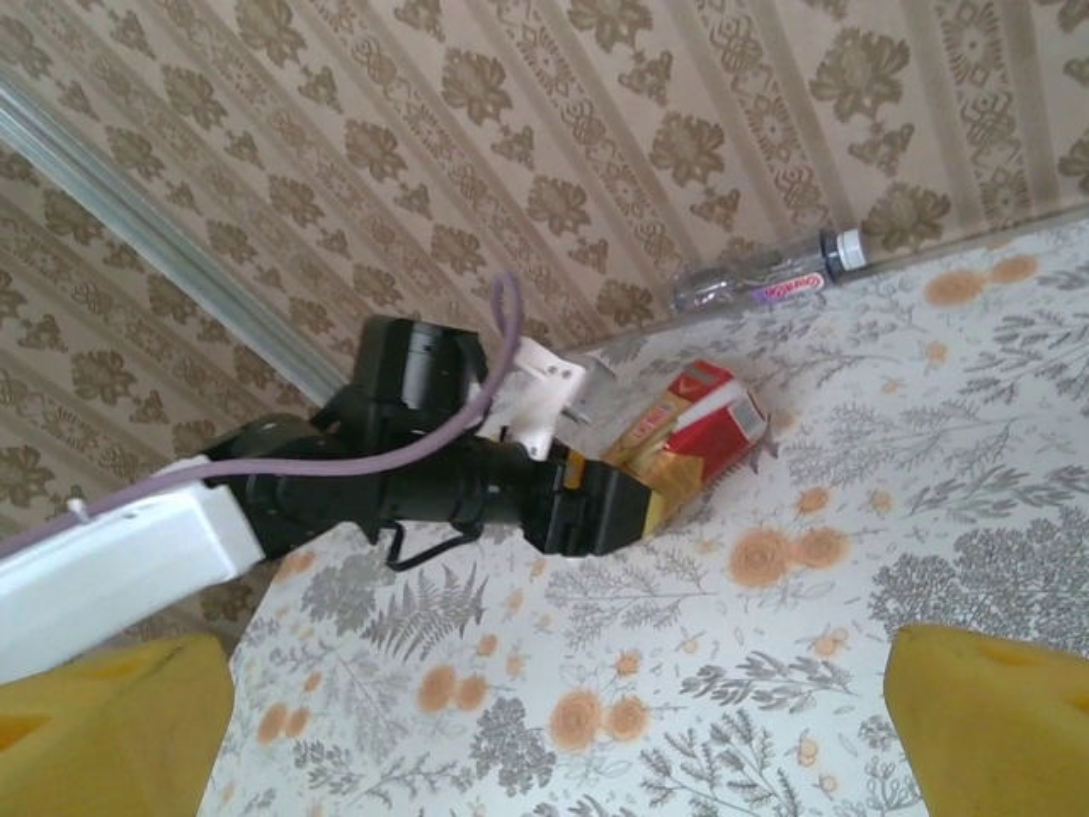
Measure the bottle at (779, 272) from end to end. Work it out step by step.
Physical size ≈ 17.7 cm
Edge pixels: (674, 303), (864, 248)
Size in pixels = √((864 − 674)² + (303 − 248)²) = 198 px
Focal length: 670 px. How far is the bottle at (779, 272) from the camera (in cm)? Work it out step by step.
Distance from the camera = focal length × physical size ÷ size in pixels = 670 × 17.7 ÷ 198 = 59.9 cm
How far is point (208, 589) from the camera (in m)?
0.830
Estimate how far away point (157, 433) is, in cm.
81.4
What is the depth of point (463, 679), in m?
0.549
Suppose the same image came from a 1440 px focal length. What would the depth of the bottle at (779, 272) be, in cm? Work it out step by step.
Distance from the camera = focal length × physical size ÷ size in pixels = 1440 × 17.7 ÷ 198 = 128.7 cm
